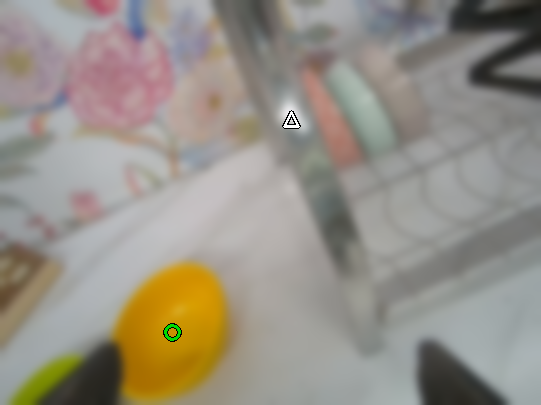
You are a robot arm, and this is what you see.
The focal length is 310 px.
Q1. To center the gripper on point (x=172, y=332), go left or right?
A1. left

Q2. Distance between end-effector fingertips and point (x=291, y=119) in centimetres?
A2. 10.2 centimeters

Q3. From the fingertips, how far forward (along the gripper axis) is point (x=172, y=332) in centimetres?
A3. 15.9 centimeters

